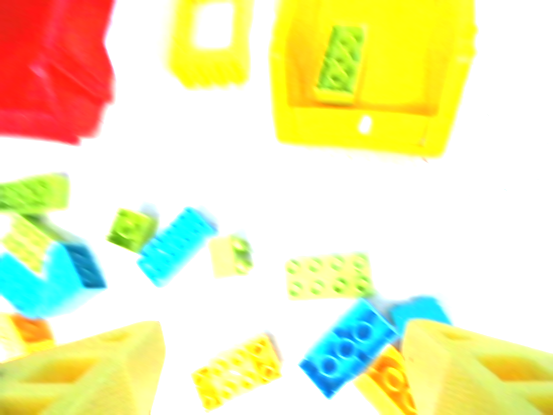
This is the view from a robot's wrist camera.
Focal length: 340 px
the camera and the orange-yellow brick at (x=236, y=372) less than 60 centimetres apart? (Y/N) Y
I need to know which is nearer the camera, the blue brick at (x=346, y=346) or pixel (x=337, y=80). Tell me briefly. The blue brick at (x=346, y=346) is the nearer one.
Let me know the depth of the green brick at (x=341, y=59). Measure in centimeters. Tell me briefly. I'd say 26.8 centimetres.
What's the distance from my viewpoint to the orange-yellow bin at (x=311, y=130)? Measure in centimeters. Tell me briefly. It's roughly 24.5 centimetres from the lens.
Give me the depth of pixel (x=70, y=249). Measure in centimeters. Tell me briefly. 27.8 centimetres or so.
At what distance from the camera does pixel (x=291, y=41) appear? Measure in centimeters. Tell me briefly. It's about 23.2 centimetres away.
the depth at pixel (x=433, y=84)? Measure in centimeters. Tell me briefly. Roughly 24.5 centimetres.
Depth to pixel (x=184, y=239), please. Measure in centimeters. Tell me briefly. Pixel (x=184, y=239) sits about 26.3 centimetres away.
